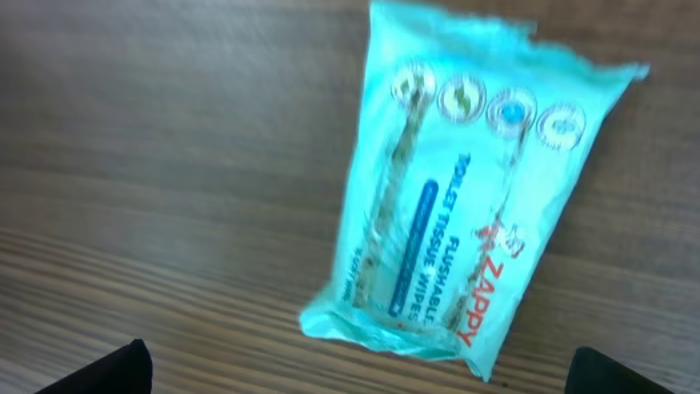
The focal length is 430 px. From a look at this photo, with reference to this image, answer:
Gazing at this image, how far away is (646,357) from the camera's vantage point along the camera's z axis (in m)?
0.163

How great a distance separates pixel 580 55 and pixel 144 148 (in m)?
0.181

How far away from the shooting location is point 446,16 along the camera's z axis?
150 mm

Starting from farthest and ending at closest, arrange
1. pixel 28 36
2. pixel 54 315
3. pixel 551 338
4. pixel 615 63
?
pixel 54 315 → pixel 28 36 → pixel 551 338 → pixel 615 63

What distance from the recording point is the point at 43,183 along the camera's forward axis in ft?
0.715

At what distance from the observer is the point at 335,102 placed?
0.171 metres

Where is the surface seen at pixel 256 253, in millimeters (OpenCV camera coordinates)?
(-42, 25, 196)

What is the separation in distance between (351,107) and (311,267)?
72 mm

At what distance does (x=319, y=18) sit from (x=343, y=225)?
7.8 centimetres

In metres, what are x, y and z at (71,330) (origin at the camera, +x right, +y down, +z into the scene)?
(-0.154, 0.074, 0.239)

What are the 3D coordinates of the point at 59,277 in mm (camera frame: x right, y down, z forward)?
(-155, 43, 231)

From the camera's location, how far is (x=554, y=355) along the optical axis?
0.565ft

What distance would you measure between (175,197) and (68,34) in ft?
0.278

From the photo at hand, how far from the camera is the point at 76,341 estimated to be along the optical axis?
0.787ft

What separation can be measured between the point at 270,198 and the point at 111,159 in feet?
0.265

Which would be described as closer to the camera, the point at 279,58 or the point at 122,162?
the point at 279,58

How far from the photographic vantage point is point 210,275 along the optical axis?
0.206 meters

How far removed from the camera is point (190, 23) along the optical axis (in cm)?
17.8

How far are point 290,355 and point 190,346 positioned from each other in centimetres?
5.5

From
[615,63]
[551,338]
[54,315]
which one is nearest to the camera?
[615,63]

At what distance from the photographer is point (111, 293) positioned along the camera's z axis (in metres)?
0.225

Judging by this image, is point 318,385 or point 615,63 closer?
point 615,63

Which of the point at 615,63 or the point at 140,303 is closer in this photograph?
the point at 615,63
